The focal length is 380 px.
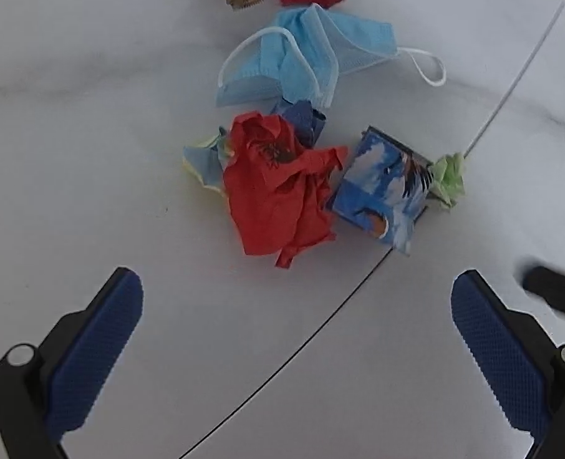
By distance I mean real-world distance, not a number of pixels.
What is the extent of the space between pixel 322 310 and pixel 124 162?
0.152 meters

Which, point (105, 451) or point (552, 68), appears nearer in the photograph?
point (105, 451)

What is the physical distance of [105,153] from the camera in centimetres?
22.4

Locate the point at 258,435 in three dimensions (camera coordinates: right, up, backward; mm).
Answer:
(-15, -120, -200)

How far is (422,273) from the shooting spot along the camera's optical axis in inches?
9.51

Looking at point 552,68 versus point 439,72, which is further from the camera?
point 552,68

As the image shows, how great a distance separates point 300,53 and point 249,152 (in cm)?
7.6

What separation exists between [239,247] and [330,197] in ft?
0.201

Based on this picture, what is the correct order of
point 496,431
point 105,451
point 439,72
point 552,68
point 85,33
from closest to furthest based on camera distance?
point 105,451
point 496,431
point 85,33
point 439,72
point 552,68

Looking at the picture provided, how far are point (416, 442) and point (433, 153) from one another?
20.6cm

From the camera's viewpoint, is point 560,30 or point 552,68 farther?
point 560,30

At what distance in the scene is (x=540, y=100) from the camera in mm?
312

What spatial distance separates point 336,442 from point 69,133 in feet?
0.845

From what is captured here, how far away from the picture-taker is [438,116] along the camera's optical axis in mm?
277

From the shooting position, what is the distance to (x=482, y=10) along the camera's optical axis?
333 millimetres

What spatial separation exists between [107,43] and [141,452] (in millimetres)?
279

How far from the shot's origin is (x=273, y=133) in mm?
193

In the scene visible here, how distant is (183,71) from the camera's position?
0.248 metres

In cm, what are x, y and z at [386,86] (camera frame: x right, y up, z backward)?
(8.1, 10.9, -27.6)

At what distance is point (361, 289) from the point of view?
23.3 centimetres

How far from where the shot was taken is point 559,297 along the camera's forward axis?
0.451ft

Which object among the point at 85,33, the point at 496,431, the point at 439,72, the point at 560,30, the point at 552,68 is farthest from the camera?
the point at 560,30

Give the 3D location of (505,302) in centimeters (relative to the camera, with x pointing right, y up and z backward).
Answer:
(16.3, -6.0, -24.7)
